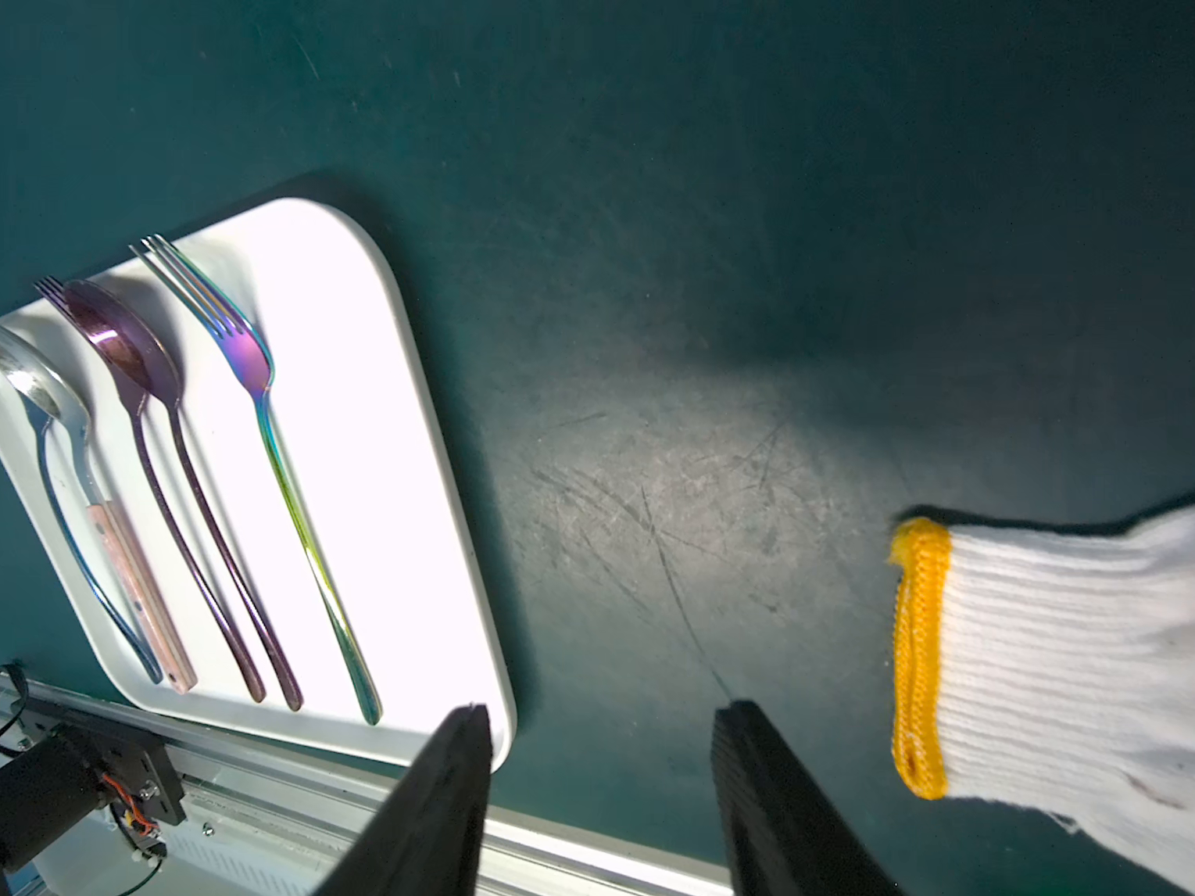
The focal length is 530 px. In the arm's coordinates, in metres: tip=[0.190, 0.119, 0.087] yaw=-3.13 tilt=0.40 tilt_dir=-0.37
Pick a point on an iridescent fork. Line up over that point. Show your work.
Iridescent fork: at (264, 407)
Spot straight below the gripper: (701, 550)
Error right in the image ≈ -0.181 m
Error up in the image ≈ 0.029 m
Image right, in the arm's axes = (cos(yaw), sin(yaw)) = (cos(-3.13), sin(-3.13)) = (-1.000, -0.012)
Image up, in the arm's axes = (-sin(yaw), cos(yaw)) = (0.012, -1.000)
Move = error right × image right + error up × image up = -0.181 × (-1.000, -0.012) + 0.029 × (0.012, -1.000) = (0.181, -0.027) m
Target = tip + move = (0.190, 0.119) + (0.181, -0.027) = (0.371, 0.092) m
Distance to move = √(0.181² + (-0.027)²) = 0.183 m
Lined up to begin with (within 0.02 m)? 0.183 ≥ 0.02, so no
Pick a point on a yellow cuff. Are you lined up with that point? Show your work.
Yellow cuff: at (921, 664)
Spot straight below the gripper: (701, 550)
Error right in the image ≈ 0.062 m
Error up in the image ≈ -0.016 m
Image right, in the arm's axes = (cos(yaw), sin(yaw)) = (cos(-3.13), sin(-3.13)) = (-1.000, -0.012)
Image up, in the arm's axes = (-sin(yaw), cos(yaw)) = (0.012, -1.000)
Move = error right × image right + error up × image up = 0.062 × (-1.000, -0.012) + (-0.016) × (0.012, -1.000) = (-0.062, 0.015) m
Target = tip + move = (0.190, 0.119) + (-0.062, 0.015) = (0.128, 0.134) m
Distance to move = √((-0.062)² + 0.015²) = 0.064 m
Lined up (within 0.02 m)? 0.064 ≥ 0.02, so no
